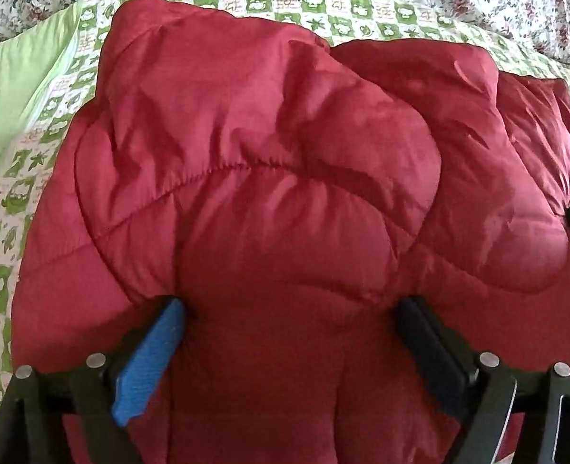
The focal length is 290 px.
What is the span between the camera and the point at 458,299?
4.04 inches

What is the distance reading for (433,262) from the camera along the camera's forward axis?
0.107m

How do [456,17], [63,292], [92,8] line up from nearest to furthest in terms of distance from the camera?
[63,292] → [92,8] → [456,17]

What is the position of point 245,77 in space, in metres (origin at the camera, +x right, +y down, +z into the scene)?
(-0.019, -0.073, 0.125)

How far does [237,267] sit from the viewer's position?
0.345 feet

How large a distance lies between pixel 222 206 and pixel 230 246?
1.6 centimetres

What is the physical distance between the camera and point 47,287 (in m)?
0.095

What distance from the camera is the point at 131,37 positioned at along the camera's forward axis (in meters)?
0.127

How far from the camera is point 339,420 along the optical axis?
0.280 ft

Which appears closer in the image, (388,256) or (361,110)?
(388,256)

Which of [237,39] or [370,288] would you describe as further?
[237,39]

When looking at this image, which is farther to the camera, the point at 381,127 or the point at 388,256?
the point at 381,127

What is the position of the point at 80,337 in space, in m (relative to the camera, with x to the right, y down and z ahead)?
(-0.082, 0.043, 0.091)

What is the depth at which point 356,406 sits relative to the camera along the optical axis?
0.284ft

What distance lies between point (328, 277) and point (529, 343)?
0.092 meters

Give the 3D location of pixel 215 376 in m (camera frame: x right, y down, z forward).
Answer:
(-0.025, 0.052, 0.095)

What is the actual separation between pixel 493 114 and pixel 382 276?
134 millimetres

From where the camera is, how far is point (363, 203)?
11.3cm

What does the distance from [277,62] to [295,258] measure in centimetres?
10.7

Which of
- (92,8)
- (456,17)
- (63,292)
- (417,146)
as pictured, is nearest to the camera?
(63,292)

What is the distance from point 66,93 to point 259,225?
371mm

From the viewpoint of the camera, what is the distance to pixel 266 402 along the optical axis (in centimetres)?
8.8

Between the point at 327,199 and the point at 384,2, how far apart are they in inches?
18.08
